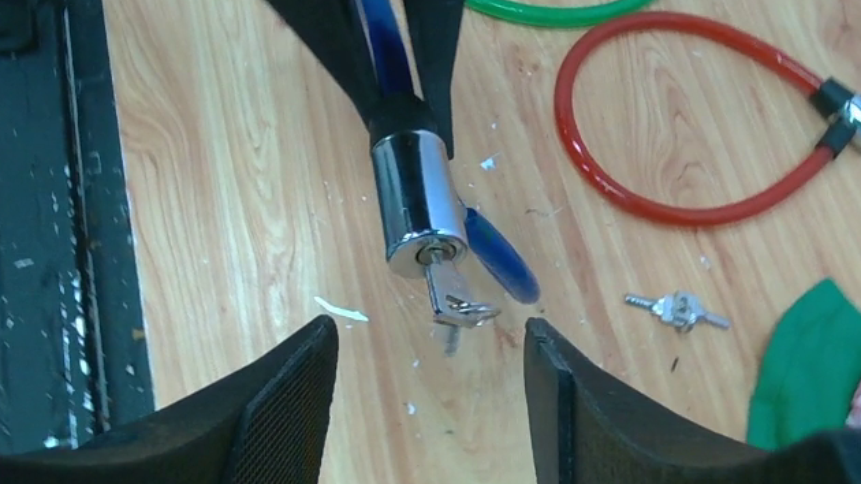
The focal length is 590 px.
- How far should you strafe to line up with the key near [448, 293]?
- right by 4 mm
- Quick check: fingertips to the key near [448, 293], along the approach axis, how far?
- 16 mm
